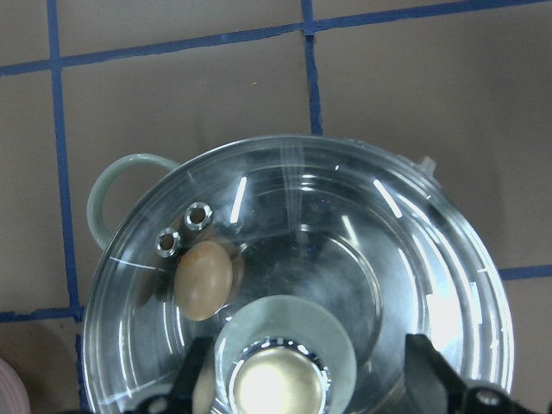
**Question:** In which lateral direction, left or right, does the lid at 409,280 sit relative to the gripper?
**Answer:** right

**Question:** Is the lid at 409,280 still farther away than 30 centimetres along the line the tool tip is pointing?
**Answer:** no

